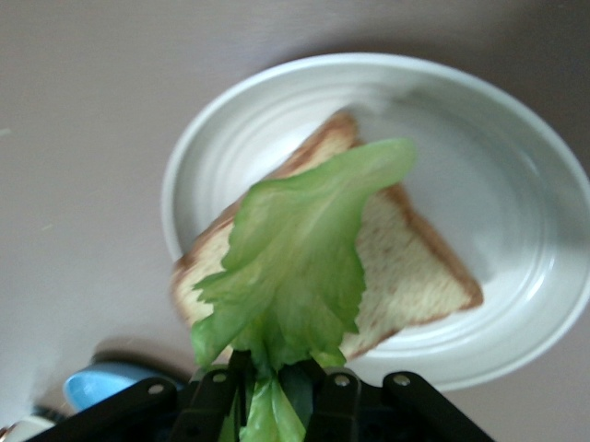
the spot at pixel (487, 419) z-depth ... 25.1 cm
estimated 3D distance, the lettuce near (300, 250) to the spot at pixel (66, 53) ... 16.1 cm
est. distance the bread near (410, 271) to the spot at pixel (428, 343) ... 6.9 cm
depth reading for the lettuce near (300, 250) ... 12.3 cm
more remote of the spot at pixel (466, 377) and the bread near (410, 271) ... The spot at pixel (466, 377)
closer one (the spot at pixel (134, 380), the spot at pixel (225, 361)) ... The spot at pixel (225, 361)
